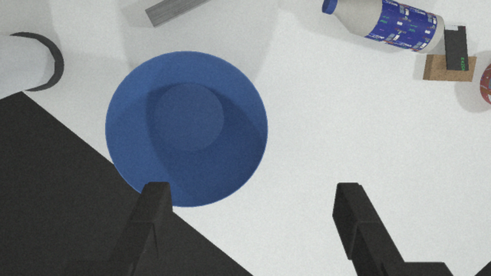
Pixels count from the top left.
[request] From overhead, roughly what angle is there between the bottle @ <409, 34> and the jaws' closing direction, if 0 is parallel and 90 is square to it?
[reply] 13°
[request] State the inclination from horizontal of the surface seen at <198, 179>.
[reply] 65°
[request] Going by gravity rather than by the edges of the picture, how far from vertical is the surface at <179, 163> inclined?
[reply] 32°
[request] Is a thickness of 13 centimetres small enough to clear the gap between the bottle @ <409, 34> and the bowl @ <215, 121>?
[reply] yep
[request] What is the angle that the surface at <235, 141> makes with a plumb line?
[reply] 30°
